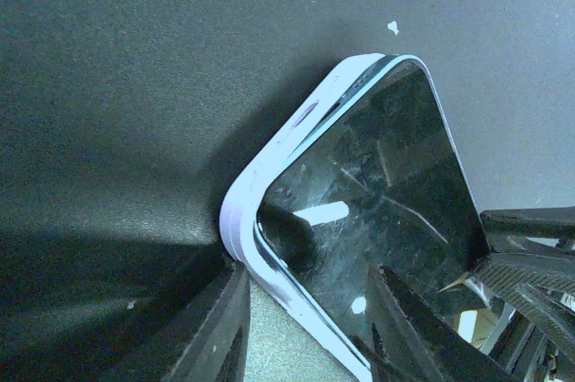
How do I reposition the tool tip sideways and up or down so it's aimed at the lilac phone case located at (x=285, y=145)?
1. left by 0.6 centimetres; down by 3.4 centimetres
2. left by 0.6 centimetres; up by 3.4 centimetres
2.
